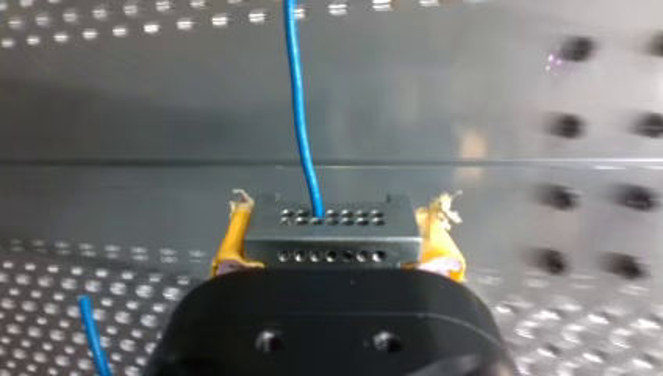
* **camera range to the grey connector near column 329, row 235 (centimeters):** 11.4
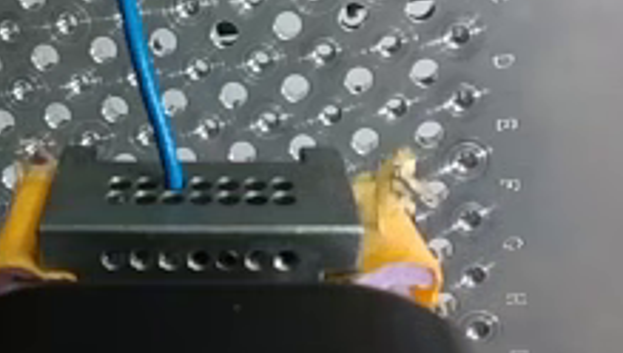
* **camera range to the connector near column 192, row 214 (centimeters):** 11.3
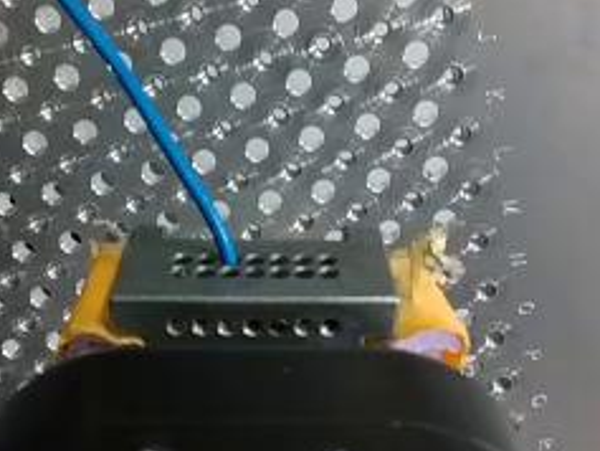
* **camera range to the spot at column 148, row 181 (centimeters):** 28.1
